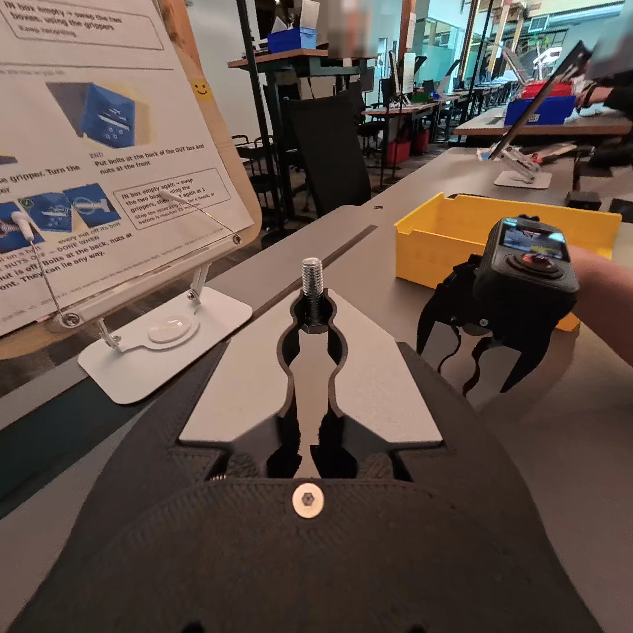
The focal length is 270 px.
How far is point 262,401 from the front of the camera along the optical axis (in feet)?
0.244

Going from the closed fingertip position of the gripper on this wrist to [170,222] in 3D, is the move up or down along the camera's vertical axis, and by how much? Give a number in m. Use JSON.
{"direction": "up", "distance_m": 0.092}

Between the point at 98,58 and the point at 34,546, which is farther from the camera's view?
the point at 98,58

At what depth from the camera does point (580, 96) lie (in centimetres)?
145.0

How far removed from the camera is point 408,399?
0.244 ft

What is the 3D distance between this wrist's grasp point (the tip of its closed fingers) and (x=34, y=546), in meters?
0.323

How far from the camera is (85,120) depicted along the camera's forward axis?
0.246 m

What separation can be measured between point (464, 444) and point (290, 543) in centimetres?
4.4

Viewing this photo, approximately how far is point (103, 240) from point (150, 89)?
0.172 meters

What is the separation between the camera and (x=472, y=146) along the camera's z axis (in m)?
1.653

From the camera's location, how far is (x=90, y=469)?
0.269 m

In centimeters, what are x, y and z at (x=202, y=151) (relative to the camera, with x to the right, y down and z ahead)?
(-14.0, -20.3, 32.7)

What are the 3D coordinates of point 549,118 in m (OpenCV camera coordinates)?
(1.221, -1.041, 1.394)

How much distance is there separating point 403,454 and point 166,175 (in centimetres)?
35.6

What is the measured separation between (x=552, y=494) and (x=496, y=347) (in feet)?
0.452

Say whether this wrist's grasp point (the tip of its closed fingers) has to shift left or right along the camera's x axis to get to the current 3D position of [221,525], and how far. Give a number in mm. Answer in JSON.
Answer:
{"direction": "left", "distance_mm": 16}

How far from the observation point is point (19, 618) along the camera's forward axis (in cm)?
4.1

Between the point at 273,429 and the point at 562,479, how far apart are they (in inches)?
12.14

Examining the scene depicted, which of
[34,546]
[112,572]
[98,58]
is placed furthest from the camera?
[98,58]

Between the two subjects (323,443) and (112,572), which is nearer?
(112,572)

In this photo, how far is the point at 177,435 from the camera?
0.216 feet

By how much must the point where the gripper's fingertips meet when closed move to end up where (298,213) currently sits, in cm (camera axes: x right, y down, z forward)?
(-19.5, -110.1, 273.0)

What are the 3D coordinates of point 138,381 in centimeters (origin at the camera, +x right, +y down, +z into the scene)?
(-23.3, 8.5, 34.8)

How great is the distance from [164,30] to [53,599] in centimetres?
45.1

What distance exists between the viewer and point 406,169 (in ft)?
12.962

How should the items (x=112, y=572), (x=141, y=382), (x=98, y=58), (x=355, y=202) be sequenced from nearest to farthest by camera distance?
(x=112, y=572), (x=98, y=58), (x=141, y=382), (x=355, y=202)

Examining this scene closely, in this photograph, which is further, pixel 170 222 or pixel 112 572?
pixel 170 222
